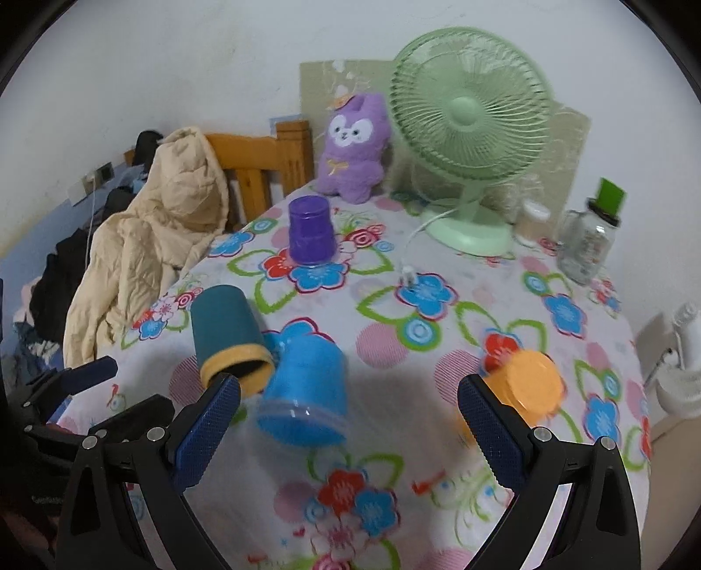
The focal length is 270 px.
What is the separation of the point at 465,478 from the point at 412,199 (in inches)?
19.22

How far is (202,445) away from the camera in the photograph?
0.071m

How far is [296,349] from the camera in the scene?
20.4 cm

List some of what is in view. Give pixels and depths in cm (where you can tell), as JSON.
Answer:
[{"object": "orange cup", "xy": [526, 386], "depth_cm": 14.5}, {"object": "green desk fan", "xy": [469, 132], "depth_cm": 23.9}, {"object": "blue cup", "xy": [307, 390], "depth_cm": 16.4}, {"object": "small white fan", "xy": [684, 373]}, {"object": "purple cup", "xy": [310, 237], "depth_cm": 32.5}]

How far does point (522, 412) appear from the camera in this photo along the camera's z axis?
0.140 metres

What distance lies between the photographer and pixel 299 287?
1.068ft

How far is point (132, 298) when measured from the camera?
0.349m

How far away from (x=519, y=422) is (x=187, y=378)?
277 millimetres

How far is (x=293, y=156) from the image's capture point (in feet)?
1.735

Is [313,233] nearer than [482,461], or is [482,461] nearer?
[482,461]

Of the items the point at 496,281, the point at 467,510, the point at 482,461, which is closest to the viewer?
the point at 467,510

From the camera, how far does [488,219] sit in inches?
16.47

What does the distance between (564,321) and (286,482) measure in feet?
1.256

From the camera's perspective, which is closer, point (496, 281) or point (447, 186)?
point (496, 281)

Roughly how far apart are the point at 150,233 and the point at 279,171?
0.338m

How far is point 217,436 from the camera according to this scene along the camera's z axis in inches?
3.26

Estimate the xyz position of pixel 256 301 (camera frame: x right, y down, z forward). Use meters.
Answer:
(-0.109, 0.002, 0.309)

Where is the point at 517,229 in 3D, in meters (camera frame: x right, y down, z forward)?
(0.316, -0.132, 0.421)
